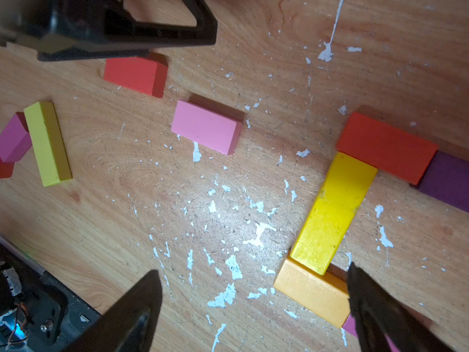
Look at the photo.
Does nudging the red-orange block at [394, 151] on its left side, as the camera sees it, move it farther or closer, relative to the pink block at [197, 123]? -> Farther
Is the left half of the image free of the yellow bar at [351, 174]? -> Yes
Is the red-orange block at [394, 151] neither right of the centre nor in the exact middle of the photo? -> No
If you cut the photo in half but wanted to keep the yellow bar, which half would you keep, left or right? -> Right
